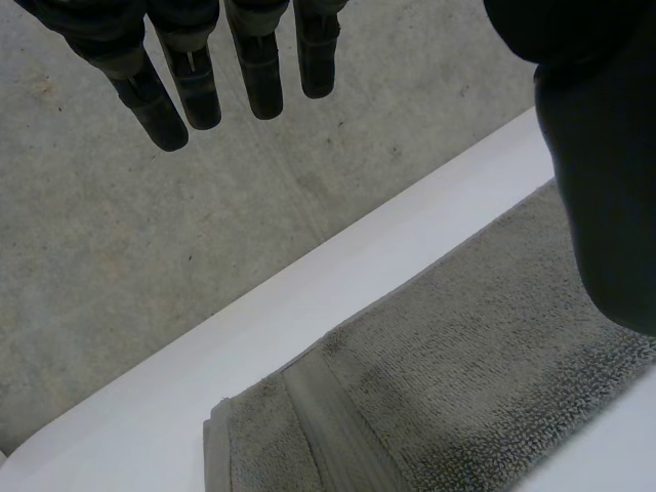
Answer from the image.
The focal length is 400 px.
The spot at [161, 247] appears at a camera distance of 25 inches.
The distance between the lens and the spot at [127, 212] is 24 inches.
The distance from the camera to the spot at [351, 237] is 26 inches.
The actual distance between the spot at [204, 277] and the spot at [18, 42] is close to 16 inches.
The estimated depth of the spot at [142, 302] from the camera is 25 inches.
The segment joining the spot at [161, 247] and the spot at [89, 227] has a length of 4 inches.
